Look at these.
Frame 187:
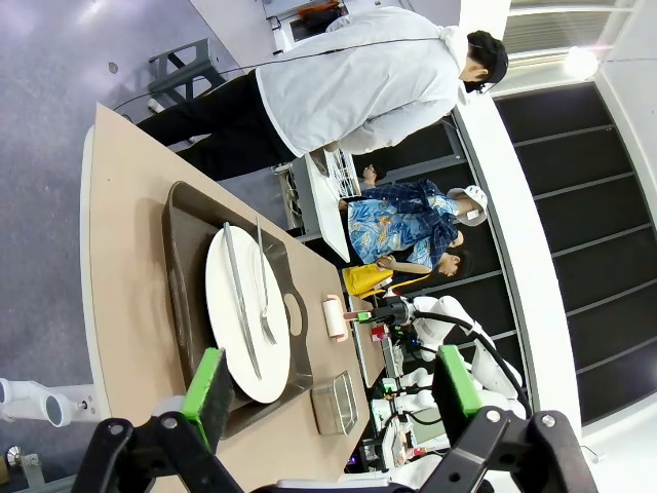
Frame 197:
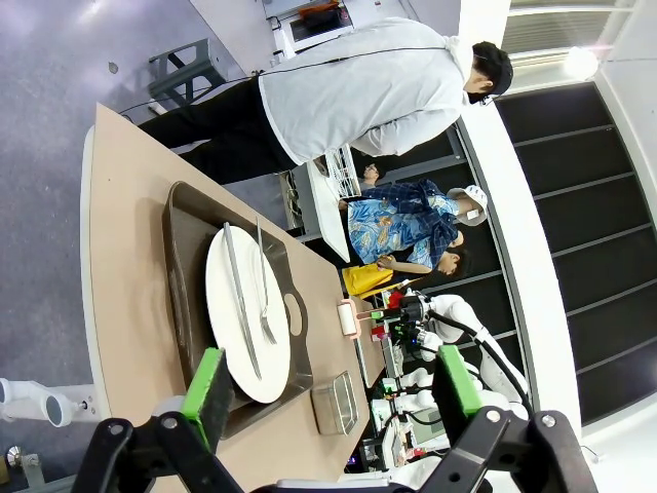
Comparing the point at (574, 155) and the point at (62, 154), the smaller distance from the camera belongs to the point at (62, 154).
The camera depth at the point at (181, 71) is 171 cm.
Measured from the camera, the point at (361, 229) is 222 cm away.
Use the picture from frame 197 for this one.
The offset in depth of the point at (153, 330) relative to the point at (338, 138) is -83 cm.
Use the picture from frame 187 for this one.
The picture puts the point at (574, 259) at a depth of 392 cm.
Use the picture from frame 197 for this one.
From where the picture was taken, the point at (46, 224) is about 105 cm away.
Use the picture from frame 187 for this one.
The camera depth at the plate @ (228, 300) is 47 cm.
